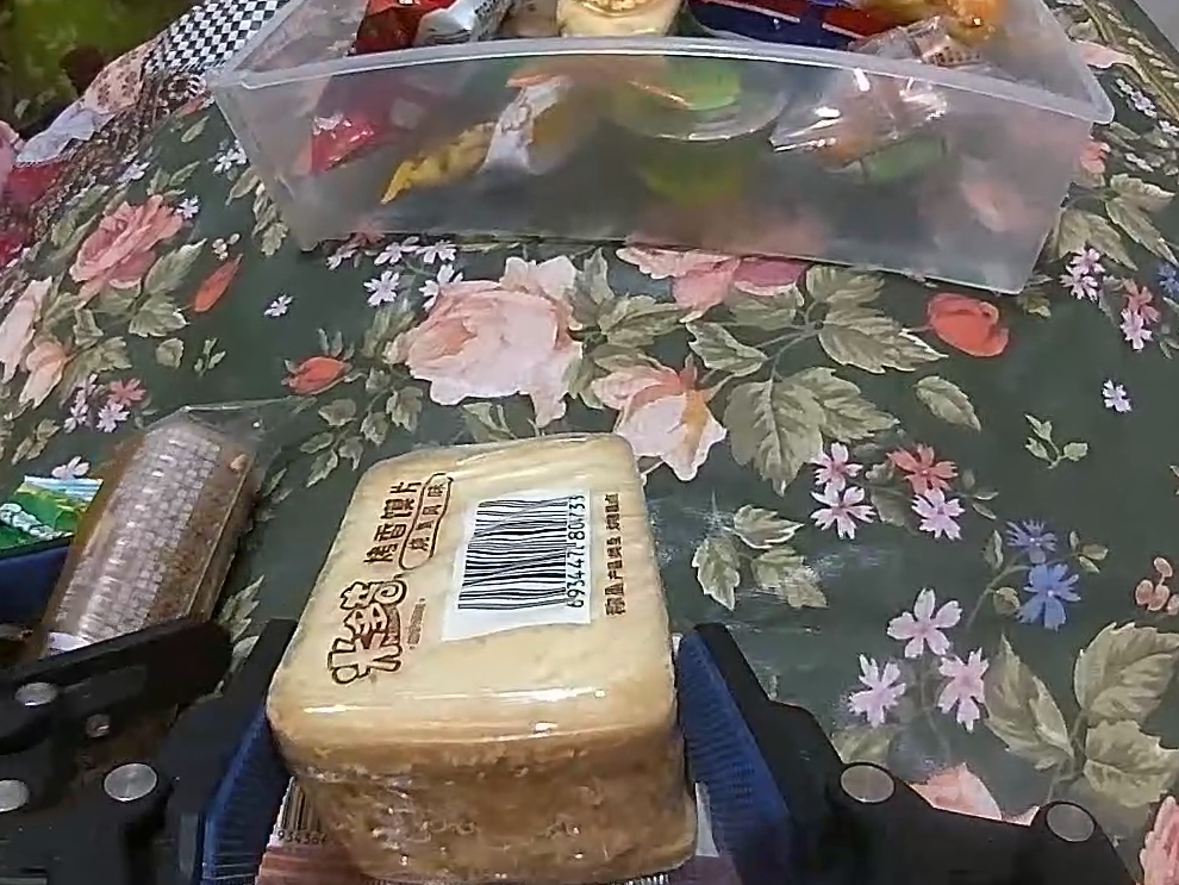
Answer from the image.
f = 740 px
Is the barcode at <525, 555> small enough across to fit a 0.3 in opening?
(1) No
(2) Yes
1
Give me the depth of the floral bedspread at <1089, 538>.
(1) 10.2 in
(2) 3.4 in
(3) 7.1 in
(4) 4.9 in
4
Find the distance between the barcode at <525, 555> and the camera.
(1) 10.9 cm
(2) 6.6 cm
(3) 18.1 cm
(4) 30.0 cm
1
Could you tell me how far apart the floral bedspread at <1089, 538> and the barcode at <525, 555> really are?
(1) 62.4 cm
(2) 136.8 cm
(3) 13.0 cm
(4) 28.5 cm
3
